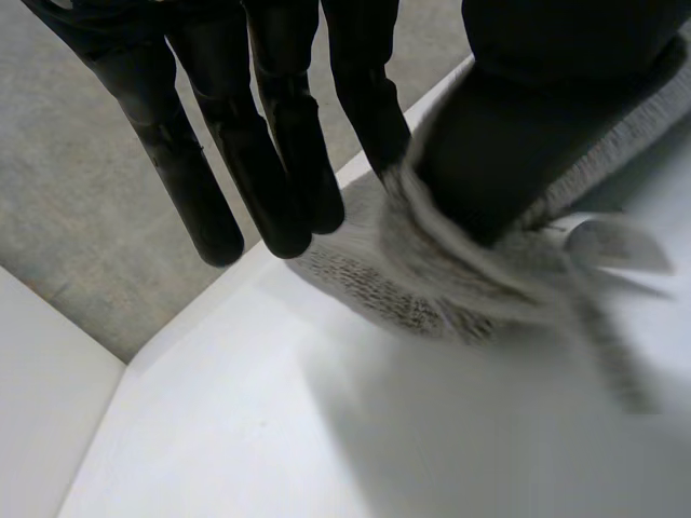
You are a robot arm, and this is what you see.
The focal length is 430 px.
A string stretched from pixel (x=301, y=468) to pixel (x=58, y=412) would measure 39.4 centimetres.
Comparing how far pixel (x=301, y=468) and pixel (x=58, y=412) are from the camera, the nearer is pixel (x=301, y=468).
Along the camera's viewing axis, pixel (x=321, y=368) is 23.2 centimetres out.
From the viewpoint of this photo, pixel (x=59, y=188) is 56.6 centimetres away.
The distance between the camera and pixel (x=344, y=422) comes out to 18.6 centimetres.
Measured from the camera, pixel (x=292, y=405) is 22.5 centimetres away.
Along the camera's viewing axis, pixel (x=140, y=208) is 59.9 centimetres out.
Pixel (x=321, y=368) lies at a distance from pixel (x=140, y=208) of about 48.0 centimetres.
